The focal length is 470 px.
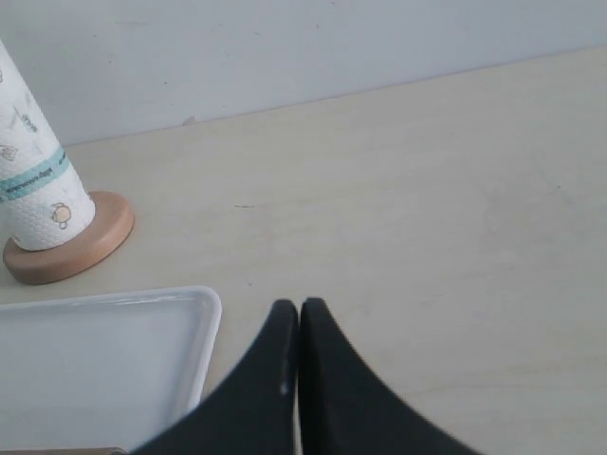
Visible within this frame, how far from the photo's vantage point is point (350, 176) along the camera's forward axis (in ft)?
1.642

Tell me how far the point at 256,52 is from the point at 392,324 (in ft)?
1.445

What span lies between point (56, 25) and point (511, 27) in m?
0.594

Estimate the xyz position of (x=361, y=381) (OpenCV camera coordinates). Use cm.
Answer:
(1.0, 2.9, 7.9)

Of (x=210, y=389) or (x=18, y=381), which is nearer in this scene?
(x=210, y=389)

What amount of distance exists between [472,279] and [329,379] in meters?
0.299

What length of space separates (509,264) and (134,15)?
53.5 cm

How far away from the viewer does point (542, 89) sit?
570 millimetres

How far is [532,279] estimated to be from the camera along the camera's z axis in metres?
0.340

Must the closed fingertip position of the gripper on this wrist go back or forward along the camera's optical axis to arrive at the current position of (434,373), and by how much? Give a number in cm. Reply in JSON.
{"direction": "forward", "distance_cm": 17.6}

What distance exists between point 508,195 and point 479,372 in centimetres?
18.8

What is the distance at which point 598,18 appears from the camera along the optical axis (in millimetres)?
613

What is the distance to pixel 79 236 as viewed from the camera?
1.552ft

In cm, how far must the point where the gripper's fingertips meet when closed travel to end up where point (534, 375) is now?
22.4

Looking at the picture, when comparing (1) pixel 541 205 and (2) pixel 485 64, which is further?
(2) pixel 485 64

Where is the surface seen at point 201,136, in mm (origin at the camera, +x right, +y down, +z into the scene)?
(-143, -103, 666)

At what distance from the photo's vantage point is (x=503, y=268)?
354mm

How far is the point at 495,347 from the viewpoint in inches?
11.88

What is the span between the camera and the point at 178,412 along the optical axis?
0.311m

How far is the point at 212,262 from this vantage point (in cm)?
43.1

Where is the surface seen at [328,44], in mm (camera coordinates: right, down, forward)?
(35, -221, 630)

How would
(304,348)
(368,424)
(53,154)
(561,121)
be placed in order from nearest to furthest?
(368,424) < (304,348) < (53,154) < (561,121)

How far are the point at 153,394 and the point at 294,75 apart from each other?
1.526 feet

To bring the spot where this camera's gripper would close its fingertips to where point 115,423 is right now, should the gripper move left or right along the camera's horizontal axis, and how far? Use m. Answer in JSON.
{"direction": "left", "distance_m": 0.124}

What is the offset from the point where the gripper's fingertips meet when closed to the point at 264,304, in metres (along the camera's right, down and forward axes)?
(-0.030, 0.045, 0.254)

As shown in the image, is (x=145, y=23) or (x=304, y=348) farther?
(x=145, y=23)

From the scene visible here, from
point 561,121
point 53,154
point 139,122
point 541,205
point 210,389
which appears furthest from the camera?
point 139,122
